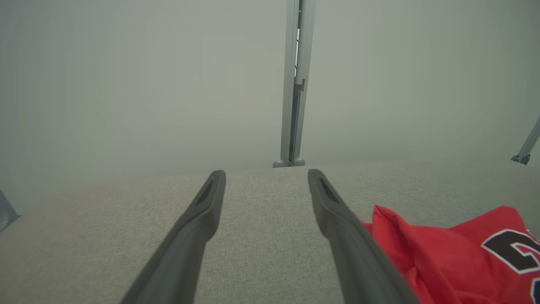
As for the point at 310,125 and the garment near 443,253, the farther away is the point at 310,125.
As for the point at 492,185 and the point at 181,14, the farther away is the point at 181,14.
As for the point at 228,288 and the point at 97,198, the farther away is the point at 97,198.
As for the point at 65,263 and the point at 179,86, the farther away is the point at 179,86.
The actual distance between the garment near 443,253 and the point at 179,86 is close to 64.1 cm.
